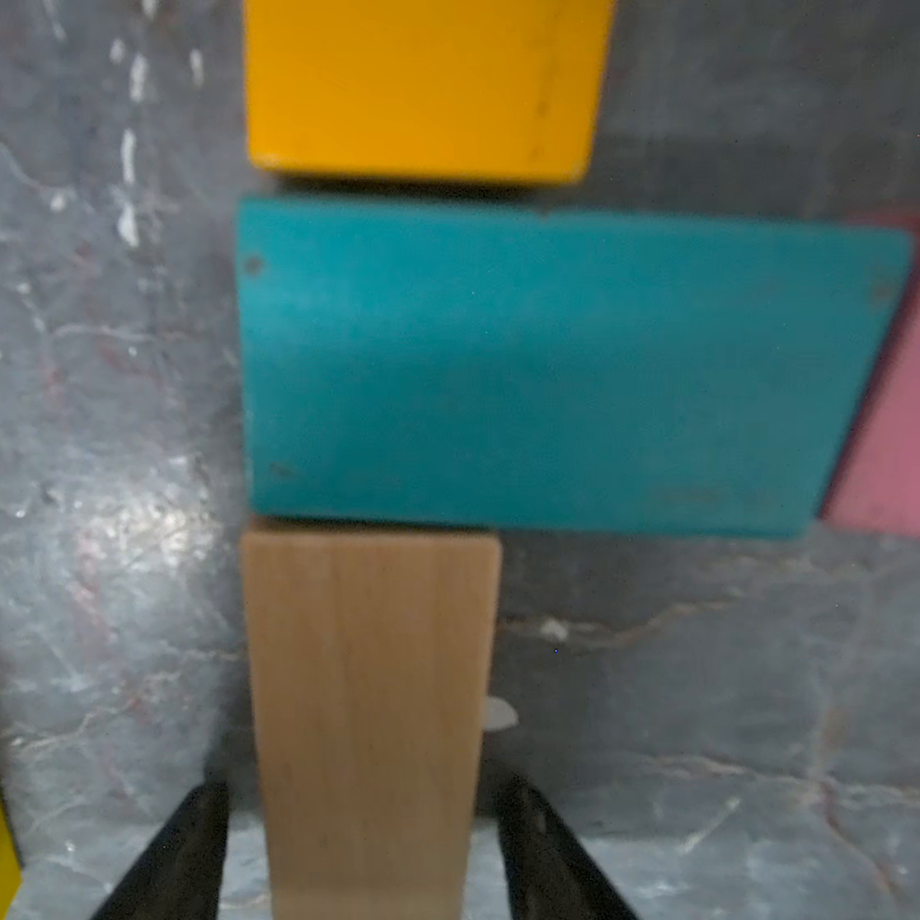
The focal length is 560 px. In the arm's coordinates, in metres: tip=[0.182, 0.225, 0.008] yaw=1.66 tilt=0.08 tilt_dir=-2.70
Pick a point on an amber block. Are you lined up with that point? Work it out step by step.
Amber block: pixel (424, 86)
Spot straight below the gripper: (382, 811)
Offset right in the image ≈ 0.002 m
Offset up in the image ≈ 0.094 m
Image right, in the arm's axes = (cos(yaw), sin(yaw)) = (cos(1.66), sin(1.66)) = (-0.089, 0.996)
Image up, in the arm's axes = (-sin(yaw), cos(yaw)) = (-0.996, -0.089)
Move = offset right × image right + offset up × image up = 0.002 × (-0.089, 0.996) + 0.094 × (-0.996, -0.089) = (-0.094, -0.006) m
New position = tip + move = (0.182, 0.225) + (-0.094, -0.006) = (0.088, 0.219) m
Distance to move = √((-0.094)² + (-0.006)²) = 0.094 m
Lined up (within 0.02 m)? 0.094 ≥ 0.02, so no
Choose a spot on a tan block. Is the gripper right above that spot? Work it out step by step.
Tan block: pixel (368, 727)
Spot straight below the gripper: (382, 811)
Offset right in the image ≈ -0.002 m
Offset up in the image ≈ 0.028 m
Image right, in the arm's axes = (cos(yaw), sin(yaw)) = (cos(1.66), sin(1.66)) = (-0.089, 0.996)
Image up, in the arm's axes = (-sin(yaw), cos(yaw)) = (-0.996, -0.089)
Move = offset right × image right + offset up × image up = -0.002 × (-0.089, 0.996) + 0.028 × (-0.996, -0.089) = (-0.028, -0.004) m
New position = tip + move = (0.182, 0.225) + (-0.028, -0.004) = (0.154, 0.221) m
Distance to move = √((-0.028)² + (-0.004)²) = 0.028 m
Lined up (within 0.02 m)? 0.028 ≥ 0.02, so no
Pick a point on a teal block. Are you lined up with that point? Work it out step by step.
Teal block: pixel (552, 368)
Spot straight below the gripper: (382, 811)
Offset right in the image ≈ 0.016 m
Offset up in the image ≈ 0.073 m
Image right, in the arm's axes = (cos(yaw), sin(yaw)) = (cos(1.66), sin(1.66)) = (-0.089, 0.996)
Image up, in the arm's axes = (-sin(yaw), cos(yaw)) = (-0.996, -0.089)
Move = offset right × image right + offset up × image up = 0.016 × (-0.089, 0.996) + 0.073 × (-0.996, -0.089) = (-0.074, 0.009) m
New position = tip + move = (0.182, 0.225) + (-0.074, 0.009) = (0.108, 0.234) m
Distance to move = √((-0.074)² + 0.009²) = 0.075 m
Lined up (within 0.02 m)? 0.075 ≥ 0.02, so no
